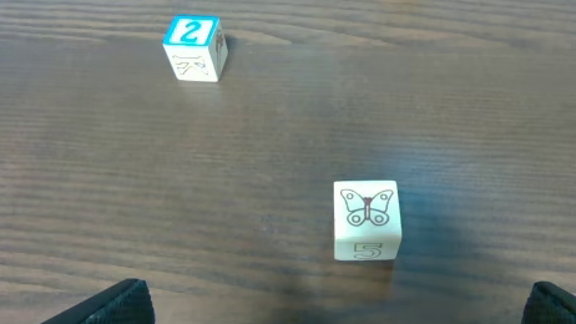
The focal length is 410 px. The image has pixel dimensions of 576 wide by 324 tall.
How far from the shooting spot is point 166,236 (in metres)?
0.221

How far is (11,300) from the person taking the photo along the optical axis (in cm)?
21.1

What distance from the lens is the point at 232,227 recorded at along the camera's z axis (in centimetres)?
22.0

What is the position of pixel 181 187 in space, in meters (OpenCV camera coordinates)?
(-0.059, 0.014, 0.237)

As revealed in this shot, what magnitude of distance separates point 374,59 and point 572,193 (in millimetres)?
151

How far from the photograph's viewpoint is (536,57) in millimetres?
267

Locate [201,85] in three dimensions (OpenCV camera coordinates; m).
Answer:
(-0.057, -0.052, 0.281)

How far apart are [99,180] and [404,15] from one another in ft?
0.789

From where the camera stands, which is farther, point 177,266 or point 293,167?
point 293,167

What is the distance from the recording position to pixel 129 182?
9.54 inches

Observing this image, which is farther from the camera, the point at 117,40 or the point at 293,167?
the point at 117,40

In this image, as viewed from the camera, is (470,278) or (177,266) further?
(177,266)

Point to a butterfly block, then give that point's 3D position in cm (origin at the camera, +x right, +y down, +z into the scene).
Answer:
[365,219], at (3.5, 2.6, 17.8)

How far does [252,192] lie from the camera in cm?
23.1

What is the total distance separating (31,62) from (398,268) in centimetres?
28.9

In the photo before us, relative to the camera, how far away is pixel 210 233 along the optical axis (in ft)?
0.719

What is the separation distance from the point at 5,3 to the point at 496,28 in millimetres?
391

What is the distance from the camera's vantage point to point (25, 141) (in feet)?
0.876
